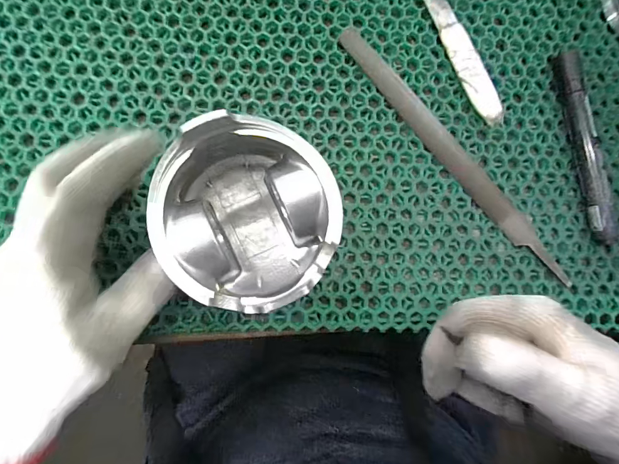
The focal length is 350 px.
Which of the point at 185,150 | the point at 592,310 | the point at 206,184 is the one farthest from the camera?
the point at 592,310

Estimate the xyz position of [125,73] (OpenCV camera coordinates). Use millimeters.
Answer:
(-128, -111, 245)

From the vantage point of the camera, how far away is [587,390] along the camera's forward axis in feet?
0.494

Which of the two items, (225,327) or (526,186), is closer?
(225,327)

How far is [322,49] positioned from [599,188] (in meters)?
0.226

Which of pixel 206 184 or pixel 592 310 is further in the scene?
pixel 592 310

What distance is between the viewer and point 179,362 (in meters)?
0.408

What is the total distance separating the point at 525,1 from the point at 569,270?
0.214 m

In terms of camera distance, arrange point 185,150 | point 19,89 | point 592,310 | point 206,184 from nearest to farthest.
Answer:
point 185,150, point 206,184, point 19,89, point 592,310

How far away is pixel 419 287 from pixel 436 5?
215 millimetres

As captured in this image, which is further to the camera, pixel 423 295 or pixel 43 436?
pixel 423 295

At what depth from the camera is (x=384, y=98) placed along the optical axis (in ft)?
0.851

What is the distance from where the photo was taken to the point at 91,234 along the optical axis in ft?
0.545

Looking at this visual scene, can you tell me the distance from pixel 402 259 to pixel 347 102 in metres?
0.122

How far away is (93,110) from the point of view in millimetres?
240

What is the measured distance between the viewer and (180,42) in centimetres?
25.1

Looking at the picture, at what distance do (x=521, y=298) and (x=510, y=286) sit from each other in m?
0.091

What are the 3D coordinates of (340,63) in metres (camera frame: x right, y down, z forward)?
(0.023, -0.126, 0.261)

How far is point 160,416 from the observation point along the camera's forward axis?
0.360m

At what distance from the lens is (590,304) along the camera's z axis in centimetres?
26.3

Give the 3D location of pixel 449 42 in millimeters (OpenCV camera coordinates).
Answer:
(105, -143, 264)

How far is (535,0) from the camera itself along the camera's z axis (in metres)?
0.280

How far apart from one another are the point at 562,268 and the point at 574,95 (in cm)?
12.7
